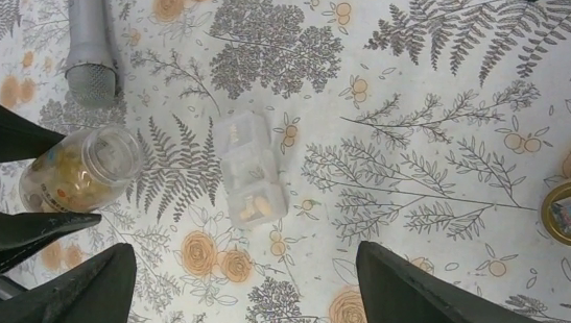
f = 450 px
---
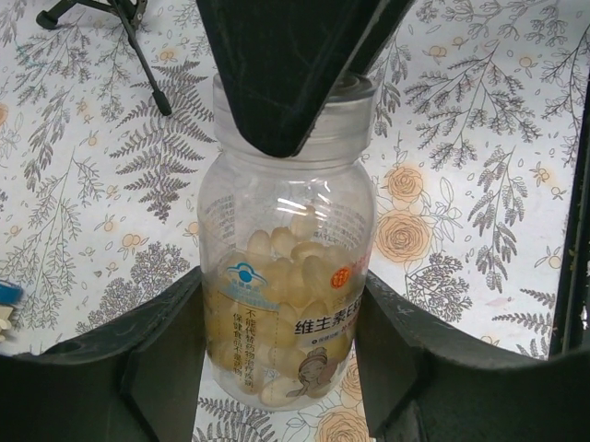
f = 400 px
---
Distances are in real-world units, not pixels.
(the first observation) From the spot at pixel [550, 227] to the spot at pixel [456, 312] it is 20.2 centimeters.
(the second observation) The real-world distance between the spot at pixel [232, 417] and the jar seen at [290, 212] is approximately 24.0 centimeters.
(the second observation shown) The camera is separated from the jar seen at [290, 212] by 9.3 centimeters.
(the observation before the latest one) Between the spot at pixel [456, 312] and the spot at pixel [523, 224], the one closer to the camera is the spot at pixel [456, 312].
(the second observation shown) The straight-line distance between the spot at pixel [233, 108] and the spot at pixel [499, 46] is 32.7 centimeters.
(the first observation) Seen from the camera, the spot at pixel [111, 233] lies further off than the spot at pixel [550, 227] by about 18.3 centimeters.
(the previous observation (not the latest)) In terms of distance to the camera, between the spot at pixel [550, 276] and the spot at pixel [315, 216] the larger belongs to the spot at pixel [315, 216].
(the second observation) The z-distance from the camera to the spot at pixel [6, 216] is 35.9 centimeters.
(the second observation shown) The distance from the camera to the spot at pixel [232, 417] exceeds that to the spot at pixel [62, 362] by 22.6 centimeters.
